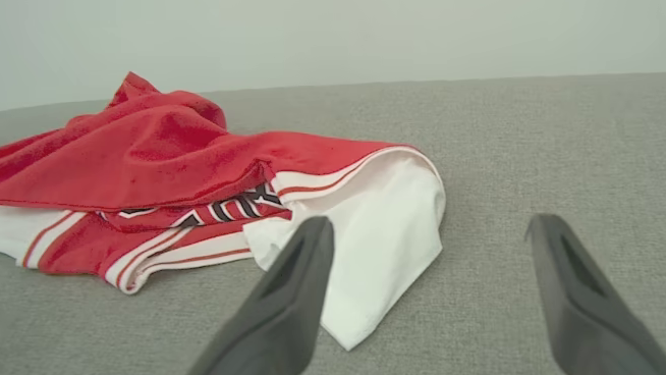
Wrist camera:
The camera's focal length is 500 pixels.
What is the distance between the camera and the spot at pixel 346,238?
25.3 cm
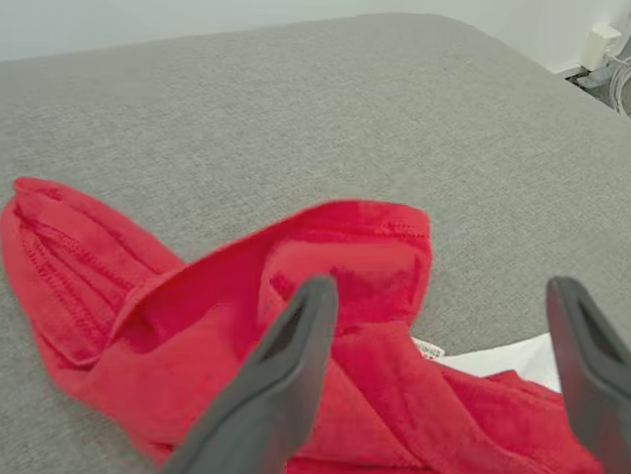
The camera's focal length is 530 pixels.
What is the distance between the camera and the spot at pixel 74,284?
21.3 cm
